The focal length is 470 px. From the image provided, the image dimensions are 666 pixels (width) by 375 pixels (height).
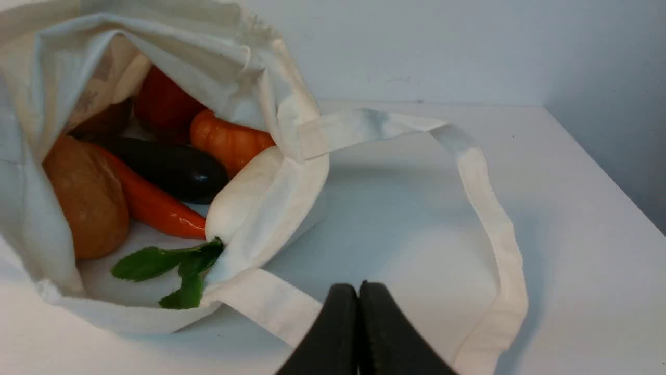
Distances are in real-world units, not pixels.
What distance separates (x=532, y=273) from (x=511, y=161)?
0.152 metres

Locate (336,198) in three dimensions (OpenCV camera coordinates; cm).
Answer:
(0.3, 0.5, 37.5)

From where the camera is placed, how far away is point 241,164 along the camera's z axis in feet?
1.179

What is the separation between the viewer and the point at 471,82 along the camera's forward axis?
1.768 ft

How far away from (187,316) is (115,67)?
0.656ft

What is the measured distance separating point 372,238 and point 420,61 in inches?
10.28

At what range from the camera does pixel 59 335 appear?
24.9 centimetres

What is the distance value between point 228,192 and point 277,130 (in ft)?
0.172

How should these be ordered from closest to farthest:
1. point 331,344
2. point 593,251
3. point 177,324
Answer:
point 331,344 < point 177,324 < point 593,251

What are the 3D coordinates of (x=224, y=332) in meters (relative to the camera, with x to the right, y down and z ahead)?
(-0.060, 0.077, 0.261)

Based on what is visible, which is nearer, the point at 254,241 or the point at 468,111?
the point at 254,241

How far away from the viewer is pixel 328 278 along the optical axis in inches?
11.99

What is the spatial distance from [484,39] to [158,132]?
13.66 inches

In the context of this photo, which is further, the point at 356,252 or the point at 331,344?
the point at 356,252

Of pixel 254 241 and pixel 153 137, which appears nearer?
pixel 254 241

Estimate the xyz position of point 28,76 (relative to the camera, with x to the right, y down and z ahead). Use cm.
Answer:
(-16.2, -6.2, 25.2)

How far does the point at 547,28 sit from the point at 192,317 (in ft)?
1.517

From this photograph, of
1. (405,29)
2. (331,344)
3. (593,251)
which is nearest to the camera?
(331,344)

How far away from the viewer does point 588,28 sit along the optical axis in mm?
507

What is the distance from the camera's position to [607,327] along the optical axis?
290 mm

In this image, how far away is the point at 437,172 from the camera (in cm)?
41.7

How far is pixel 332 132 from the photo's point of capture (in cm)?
30.2

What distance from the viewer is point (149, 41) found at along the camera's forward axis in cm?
29.9
